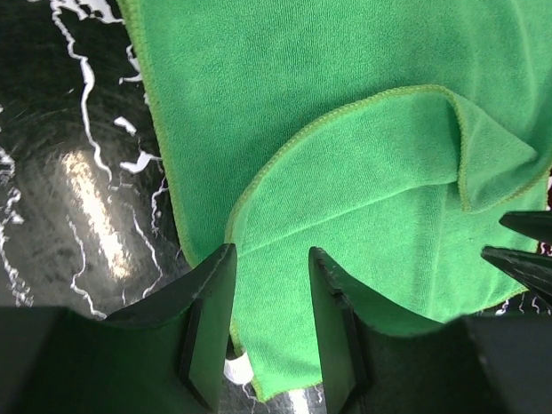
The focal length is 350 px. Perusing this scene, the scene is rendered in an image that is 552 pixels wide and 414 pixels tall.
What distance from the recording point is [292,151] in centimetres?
20.3

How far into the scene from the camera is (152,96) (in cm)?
17.2

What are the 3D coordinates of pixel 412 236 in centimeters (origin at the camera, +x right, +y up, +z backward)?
(10.3, -2.2, -25.9)

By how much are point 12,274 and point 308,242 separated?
17.1 centimetres

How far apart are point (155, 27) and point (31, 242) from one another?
0.128 meters

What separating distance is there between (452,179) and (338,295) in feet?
0.622

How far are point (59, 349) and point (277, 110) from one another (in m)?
0.176

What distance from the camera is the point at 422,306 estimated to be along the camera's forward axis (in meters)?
0.281

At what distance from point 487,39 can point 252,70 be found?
161mm

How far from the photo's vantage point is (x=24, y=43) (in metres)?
0.157

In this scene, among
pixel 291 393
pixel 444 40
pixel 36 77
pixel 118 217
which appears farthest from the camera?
pixel 291 393

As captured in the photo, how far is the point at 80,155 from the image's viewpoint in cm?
17.7

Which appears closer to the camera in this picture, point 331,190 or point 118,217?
point 118,217

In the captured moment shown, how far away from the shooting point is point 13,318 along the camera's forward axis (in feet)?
0.111

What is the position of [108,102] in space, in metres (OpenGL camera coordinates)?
(-0.084, 0.053, -0.174)

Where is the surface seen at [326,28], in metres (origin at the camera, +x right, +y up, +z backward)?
(0.028, 0.098, -0.190)

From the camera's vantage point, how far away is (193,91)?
0.178 m

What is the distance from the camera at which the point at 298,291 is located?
0.242 meters

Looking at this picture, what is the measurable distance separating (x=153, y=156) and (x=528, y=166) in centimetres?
26.7

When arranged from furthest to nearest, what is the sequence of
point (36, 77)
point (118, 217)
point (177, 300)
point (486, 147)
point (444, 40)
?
point (486, 147), point (444, 40), point (118, 217), point (36, 77), point (177, 300)

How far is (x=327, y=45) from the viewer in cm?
19.3

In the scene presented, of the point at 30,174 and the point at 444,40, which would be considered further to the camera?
the point at 444,40
